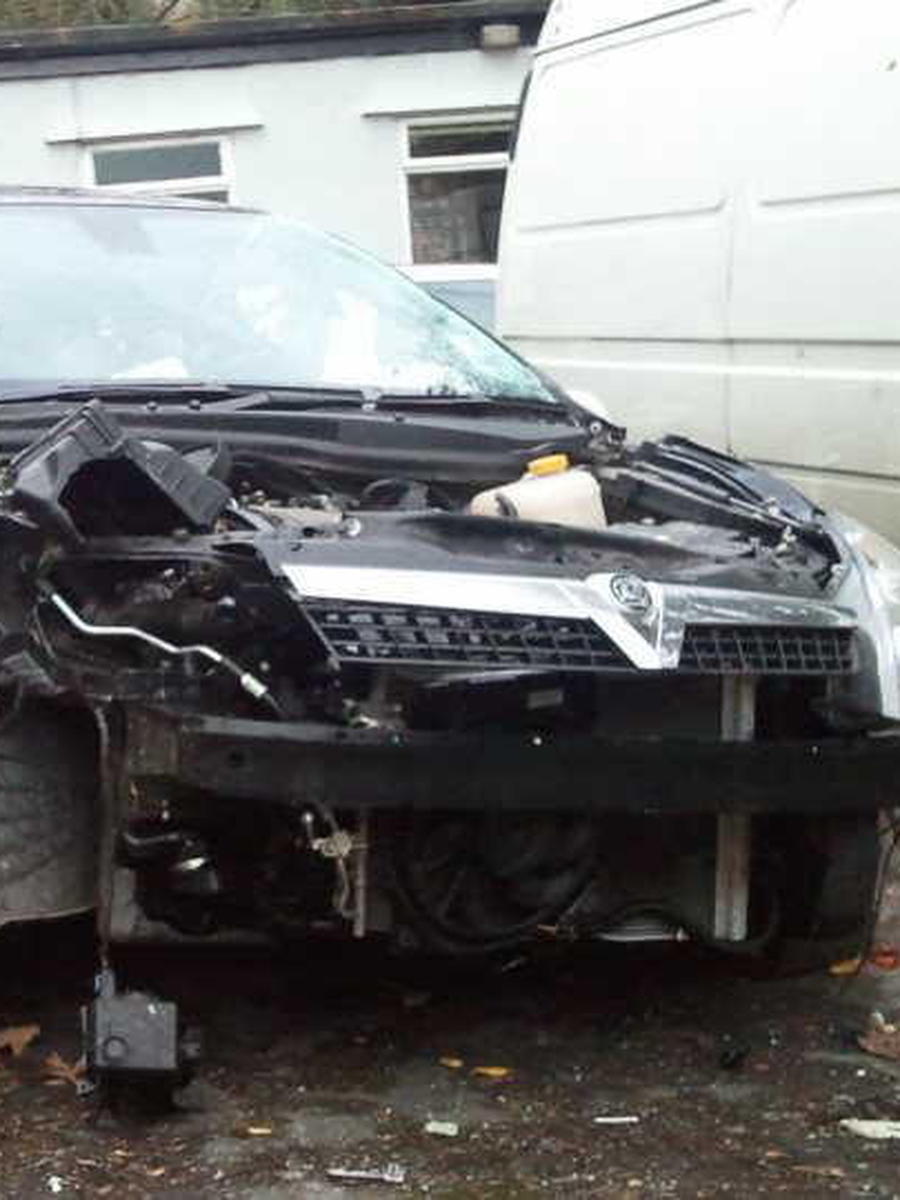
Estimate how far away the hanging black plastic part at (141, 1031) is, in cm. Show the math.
Edges: (105, 968), (105, 1103)
True size ≈ 23.1 cm
Apparent size = 1103 - 968 = 135 px
Focal length ≈ 2280 px
Distance from the camera = focal length · true size / apparent size = 2280 · 23.1 / 135 = 390.1 cm
